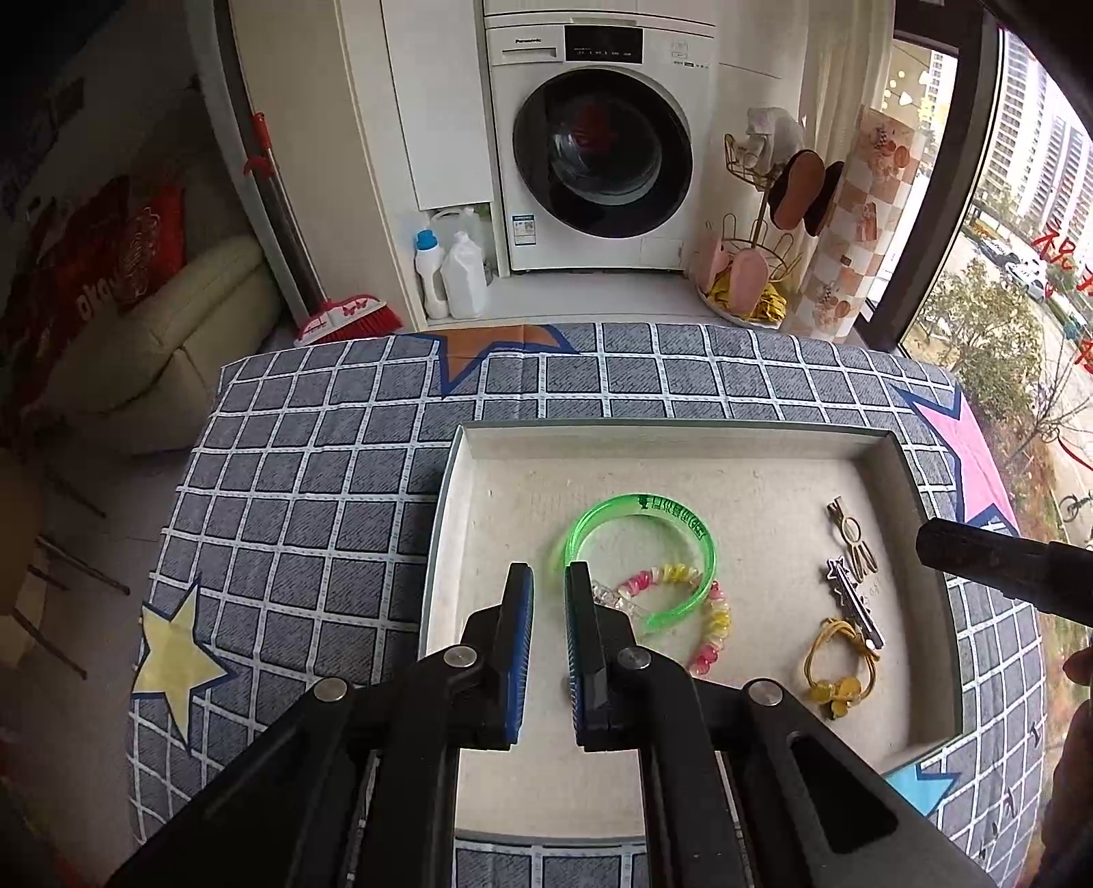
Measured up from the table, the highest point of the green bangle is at 2.8 cm.
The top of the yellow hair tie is 1.7 cm above the table.
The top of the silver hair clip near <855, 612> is 1.8 cm above the table.
